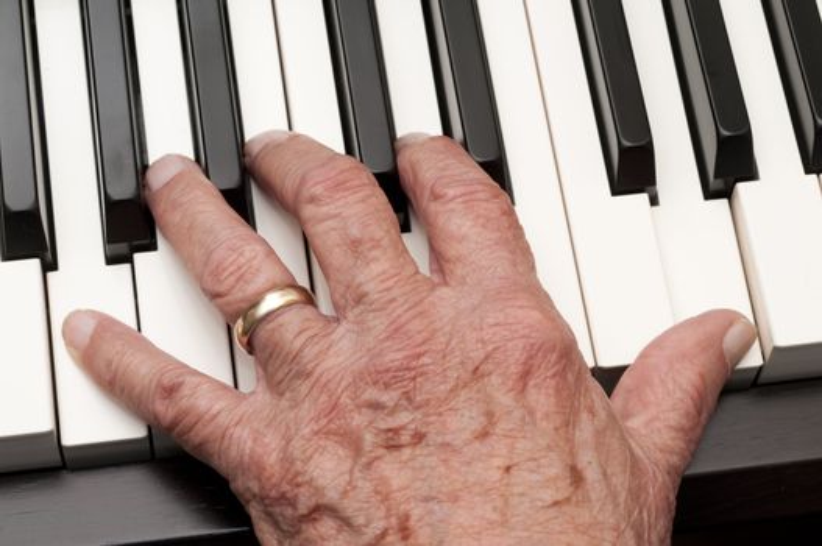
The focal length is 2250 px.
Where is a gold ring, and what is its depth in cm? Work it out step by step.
Location: (267, 309)
Opposite edges: (234, 336), (303, 287)
Size in pixels = sqrt((303 - 234)^2 + (336 - 287)^2) = 85 px
Real size: about 2.1 cm
Distance = focal length * real size / size in pixels = 2250 * 2.1 / 85 = 55.6 cm
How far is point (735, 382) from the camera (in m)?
0.593
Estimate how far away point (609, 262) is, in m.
0.587
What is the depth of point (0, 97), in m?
0.585
